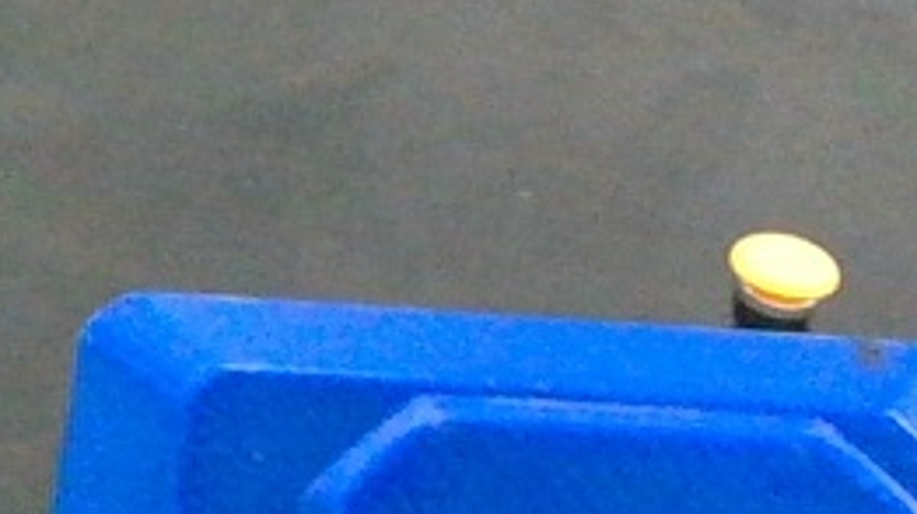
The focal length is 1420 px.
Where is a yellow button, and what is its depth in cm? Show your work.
Location: (785, 274)
Edges: (733, 281), (841, 281)
Span in the image = 841 - 733 = 108 px
Physical span ≈ 4.0 cm
Depth = focal length * physical span / span in the image = 1420 * 4.0 / 108 = 52.6 cm
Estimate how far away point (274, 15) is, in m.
0.901
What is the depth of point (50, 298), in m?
0.612
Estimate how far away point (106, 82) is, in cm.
79.8
